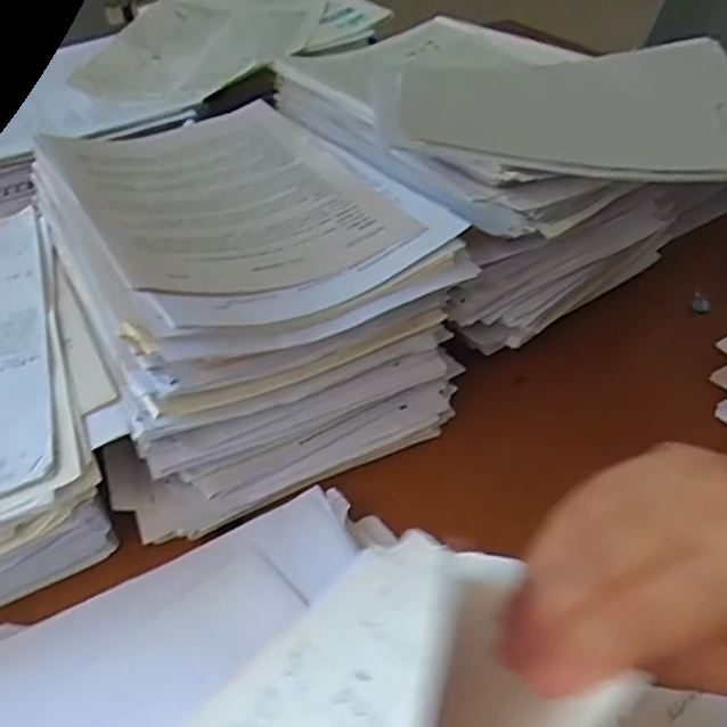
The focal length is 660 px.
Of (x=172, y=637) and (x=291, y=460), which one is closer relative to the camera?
(x=172, y=637)

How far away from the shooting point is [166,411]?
1.246 feet

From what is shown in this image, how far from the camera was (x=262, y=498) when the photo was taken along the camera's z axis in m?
0.430

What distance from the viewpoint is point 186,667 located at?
35.6 cm

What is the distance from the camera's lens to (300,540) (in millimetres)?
403

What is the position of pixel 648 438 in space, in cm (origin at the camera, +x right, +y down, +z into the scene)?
(21.3, 5.6, 49.3)

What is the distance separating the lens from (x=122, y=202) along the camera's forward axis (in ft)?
1.537

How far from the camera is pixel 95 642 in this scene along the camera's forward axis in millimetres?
366

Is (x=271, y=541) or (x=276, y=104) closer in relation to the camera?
(x=271, y=541)

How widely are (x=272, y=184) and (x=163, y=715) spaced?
0.362m

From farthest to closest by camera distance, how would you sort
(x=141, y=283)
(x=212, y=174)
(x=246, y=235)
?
(x=212, y=174)
(x=246, y=235)
(x=141, y=283)

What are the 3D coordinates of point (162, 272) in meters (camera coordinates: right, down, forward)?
(-0.117, -0.053, 0.386)

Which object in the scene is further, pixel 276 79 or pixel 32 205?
pixel 276 79

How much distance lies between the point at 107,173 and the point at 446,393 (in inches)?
11.98

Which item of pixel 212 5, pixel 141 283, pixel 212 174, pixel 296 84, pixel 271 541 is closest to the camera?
pixel 141 283

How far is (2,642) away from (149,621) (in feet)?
0.262

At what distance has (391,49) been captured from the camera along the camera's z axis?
2.125ft

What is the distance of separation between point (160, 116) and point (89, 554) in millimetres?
411

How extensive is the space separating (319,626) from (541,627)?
0.541 ft

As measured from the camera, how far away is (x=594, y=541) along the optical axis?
0.700 ft

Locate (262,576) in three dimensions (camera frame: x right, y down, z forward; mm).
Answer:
(-59, 125, 390)

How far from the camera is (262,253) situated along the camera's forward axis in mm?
441

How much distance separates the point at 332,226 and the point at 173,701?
0.304 m
